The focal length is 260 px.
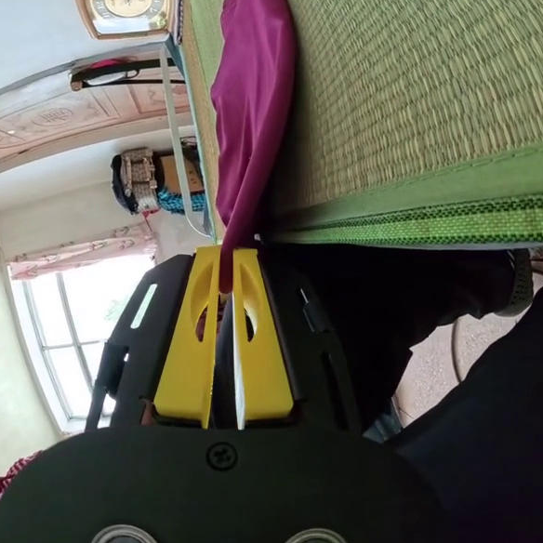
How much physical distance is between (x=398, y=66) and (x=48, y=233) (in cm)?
374.5

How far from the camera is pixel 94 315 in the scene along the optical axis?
3.006m

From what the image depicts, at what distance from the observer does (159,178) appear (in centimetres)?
222.6

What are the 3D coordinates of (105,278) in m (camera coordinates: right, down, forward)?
(-2.164, 0.119, 2.968)

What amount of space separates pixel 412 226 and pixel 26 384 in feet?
14.743

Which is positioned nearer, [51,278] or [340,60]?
[340,60]

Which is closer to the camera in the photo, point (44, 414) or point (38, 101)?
point (38, 101)

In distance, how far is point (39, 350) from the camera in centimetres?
276.5

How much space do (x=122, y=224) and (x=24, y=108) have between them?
194.7 cm

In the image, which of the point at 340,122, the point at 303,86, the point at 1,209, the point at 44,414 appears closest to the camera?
the point at 340,122

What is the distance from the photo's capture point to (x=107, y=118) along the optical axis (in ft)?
5.051

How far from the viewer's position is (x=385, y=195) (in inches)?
5.10

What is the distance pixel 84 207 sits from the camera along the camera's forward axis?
2.597m

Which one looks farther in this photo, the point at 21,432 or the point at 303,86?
the point at 21,432

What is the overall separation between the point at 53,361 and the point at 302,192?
14.606 ft

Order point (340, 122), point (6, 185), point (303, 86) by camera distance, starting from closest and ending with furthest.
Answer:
point (340, 122)
point (303, 86)
point (6, 185)

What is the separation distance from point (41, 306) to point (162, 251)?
2073 mm

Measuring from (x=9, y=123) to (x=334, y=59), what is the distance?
2.118 metres

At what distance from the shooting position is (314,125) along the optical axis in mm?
185

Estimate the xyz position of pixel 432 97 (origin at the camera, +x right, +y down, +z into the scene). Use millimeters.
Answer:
(73, -71, 86)

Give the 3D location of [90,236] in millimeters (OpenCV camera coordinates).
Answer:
(-2210, -411, 2679)

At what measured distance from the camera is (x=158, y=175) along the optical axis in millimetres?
2219

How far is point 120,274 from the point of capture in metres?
3.019
